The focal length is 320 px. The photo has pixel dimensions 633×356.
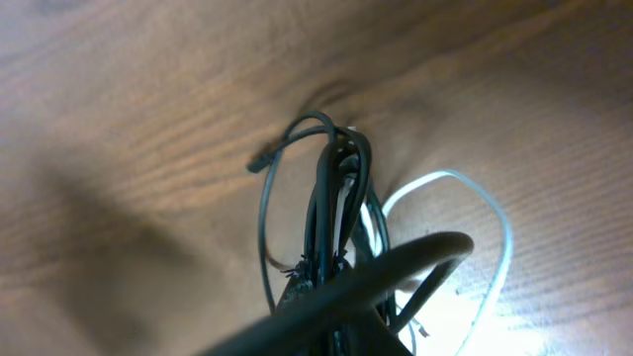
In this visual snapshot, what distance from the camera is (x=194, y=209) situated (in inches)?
10.53

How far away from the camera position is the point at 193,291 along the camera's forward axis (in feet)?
0.883

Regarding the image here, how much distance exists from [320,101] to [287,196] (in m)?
0.075

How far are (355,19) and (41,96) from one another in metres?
0.315

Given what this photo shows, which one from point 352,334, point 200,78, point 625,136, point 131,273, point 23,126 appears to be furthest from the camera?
point 23,126

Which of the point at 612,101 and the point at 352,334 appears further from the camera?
the point at 612,101

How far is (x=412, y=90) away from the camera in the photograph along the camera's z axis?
0.718 feet

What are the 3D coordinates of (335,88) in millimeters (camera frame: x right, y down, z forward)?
(16, -64, 233)

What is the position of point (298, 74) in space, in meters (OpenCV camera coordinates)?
(-0.012, -0.077, 0.241)

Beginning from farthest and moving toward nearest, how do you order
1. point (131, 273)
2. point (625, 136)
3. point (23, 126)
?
point (23, 126)
point (131, 273)
point (625, 136)

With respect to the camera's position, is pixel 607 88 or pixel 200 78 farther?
pixel 200 78

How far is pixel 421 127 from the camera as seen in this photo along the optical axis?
218 millimetres

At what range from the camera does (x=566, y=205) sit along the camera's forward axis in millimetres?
196

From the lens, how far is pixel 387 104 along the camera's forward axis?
0.224 m

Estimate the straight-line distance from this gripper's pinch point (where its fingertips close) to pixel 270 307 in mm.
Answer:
172

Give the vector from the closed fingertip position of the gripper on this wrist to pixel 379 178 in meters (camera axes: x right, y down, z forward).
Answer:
(0.046, -0.034, 0.131)

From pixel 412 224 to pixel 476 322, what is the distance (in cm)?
7.6

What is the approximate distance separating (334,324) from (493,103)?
0.195m

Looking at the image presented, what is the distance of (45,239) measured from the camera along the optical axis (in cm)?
31.5

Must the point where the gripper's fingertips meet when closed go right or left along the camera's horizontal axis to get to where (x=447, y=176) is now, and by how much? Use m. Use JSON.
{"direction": "right", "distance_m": 0.090}

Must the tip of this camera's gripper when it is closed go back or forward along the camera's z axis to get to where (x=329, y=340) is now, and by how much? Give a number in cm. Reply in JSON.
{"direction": "back", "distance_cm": 3.4}

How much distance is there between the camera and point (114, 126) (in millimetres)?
290

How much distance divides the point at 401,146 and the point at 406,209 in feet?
0.142

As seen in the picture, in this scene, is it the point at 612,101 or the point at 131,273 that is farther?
the point at 131,273

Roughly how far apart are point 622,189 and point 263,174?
23.0 centimetres

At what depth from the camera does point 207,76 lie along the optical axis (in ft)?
0.861

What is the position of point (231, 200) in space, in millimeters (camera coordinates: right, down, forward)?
(-66, 19, 258)
